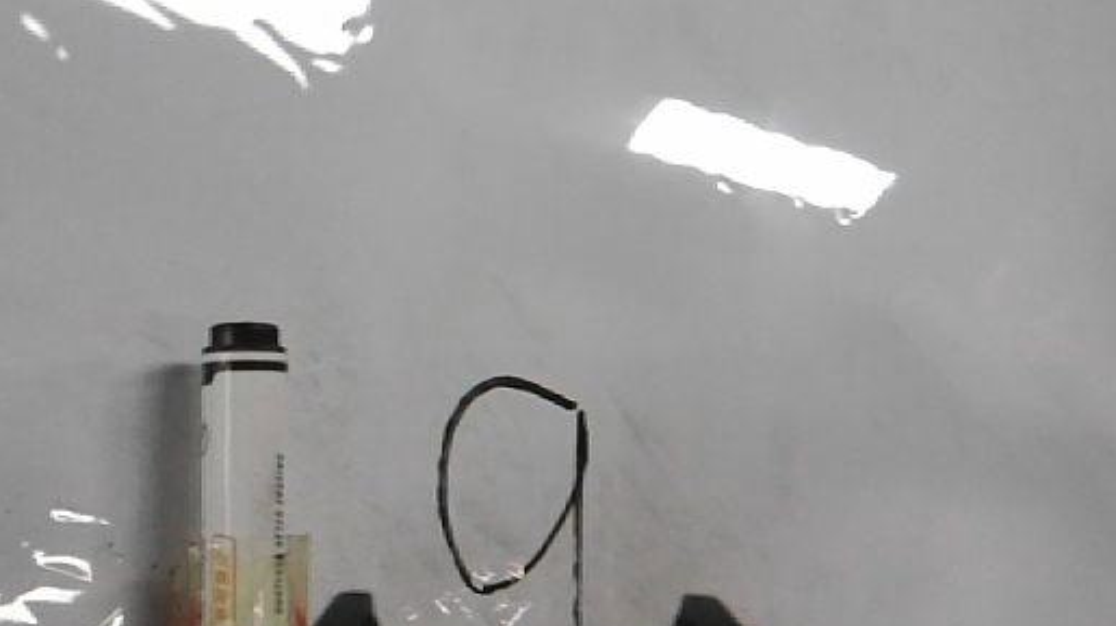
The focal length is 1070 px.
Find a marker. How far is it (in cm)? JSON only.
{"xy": [243, 356], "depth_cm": 19.9}
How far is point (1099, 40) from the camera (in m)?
0.540
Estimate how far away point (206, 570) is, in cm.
19.3
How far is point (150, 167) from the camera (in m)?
0.203
